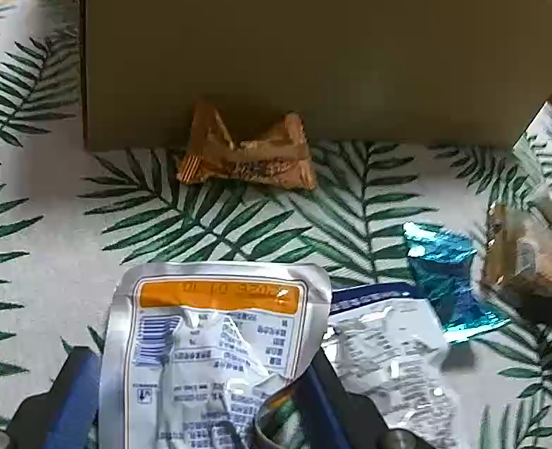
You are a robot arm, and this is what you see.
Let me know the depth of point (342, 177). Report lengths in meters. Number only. 0.21
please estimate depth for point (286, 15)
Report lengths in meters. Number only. 0.15
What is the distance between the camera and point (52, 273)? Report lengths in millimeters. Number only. 134
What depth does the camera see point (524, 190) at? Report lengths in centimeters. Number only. 27
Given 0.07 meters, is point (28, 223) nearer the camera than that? Nope
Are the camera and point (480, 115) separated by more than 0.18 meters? Yep
